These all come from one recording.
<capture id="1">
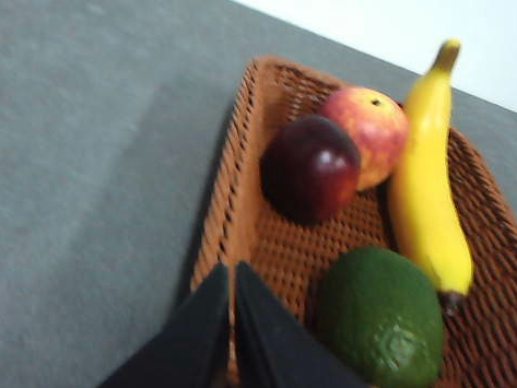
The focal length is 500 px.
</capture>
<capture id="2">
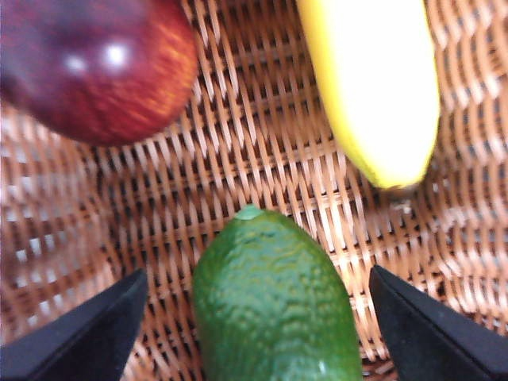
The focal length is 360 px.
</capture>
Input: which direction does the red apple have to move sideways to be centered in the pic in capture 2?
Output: Right
